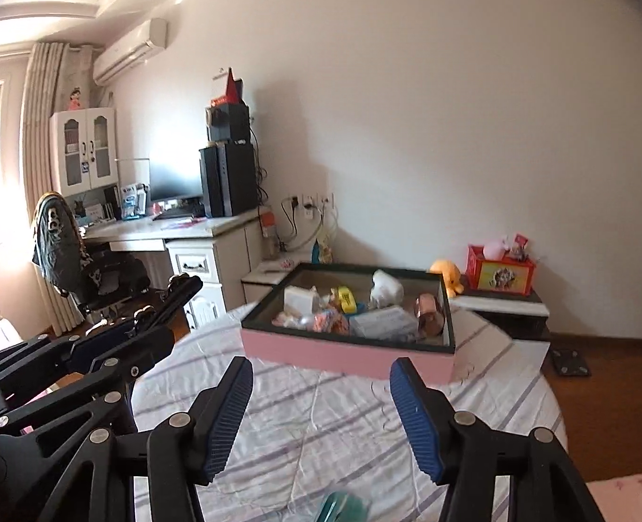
(1) Tell me if point <389, 201> is beyond 0.7 m from the camera. Yes or no?
Solution: Yes
(2) Determine whether point <160, 172> is located at a distance greater than 3 m from the camera. Yes or no?
Solution: No
(3) Please determine whether point <381, 67> is closer to the camera than point <198, 212>. Yes or no?
Solution: Yes
(4) Depth estimate for point <345, 365>, please. Measure in m.
Solution: Depth: 0.34 m.
(5) How far into the scene is point <227, 55>, counting from the camera? Measure in m.
Solution: Close to 1.42 m.
(6) Under 0.22 m from the camera, point <353, 357>? Yes or no?
Solution: No
(7) what is distance between point <353, 357> and point <198, 212>
Measure in m.
Solution: Approximately 1.46 m.
